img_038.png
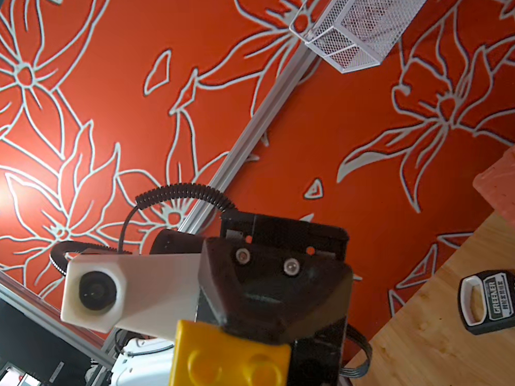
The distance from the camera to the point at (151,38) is 24.3 inches.
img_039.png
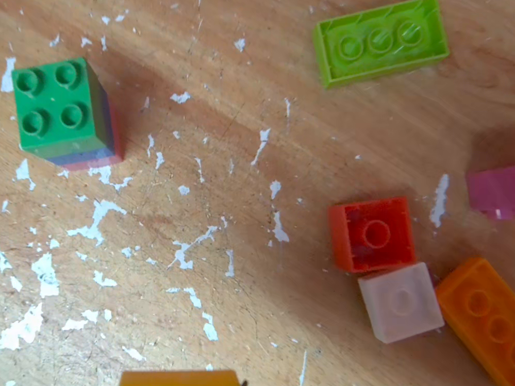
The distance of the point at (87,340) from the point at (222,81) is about 6.3 inches.
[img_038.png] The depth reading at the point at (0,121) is 23.5 inches.
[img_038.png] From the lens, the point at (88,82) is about 24.1 inches away.
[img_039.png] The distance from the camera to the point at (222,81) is 8.1 inches.
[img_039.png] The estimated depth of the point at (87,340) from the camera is 6.9 inches.
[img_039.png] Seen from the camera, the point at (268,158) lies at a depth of 8.1 inches.
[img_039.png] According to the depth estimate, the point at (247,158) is 8.0 inches from the camera.
